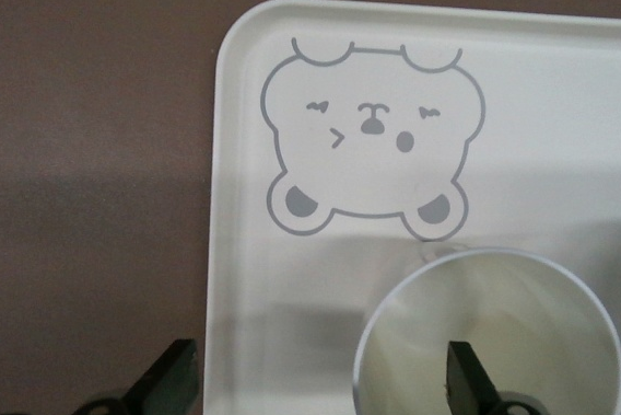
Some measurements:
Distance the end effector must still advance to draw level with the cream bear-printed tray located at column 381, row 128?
4.1cm
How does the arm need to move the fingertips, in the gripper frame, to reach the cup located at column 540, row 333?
right by 8.7cm, up by 1.0cm, forward by 0.5cm
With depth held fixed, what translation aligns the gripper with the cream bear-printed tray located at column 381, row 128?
right by 2.5cm, up by 9.4cm
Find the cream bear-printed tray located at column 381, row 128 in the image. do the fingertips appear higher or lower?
lower
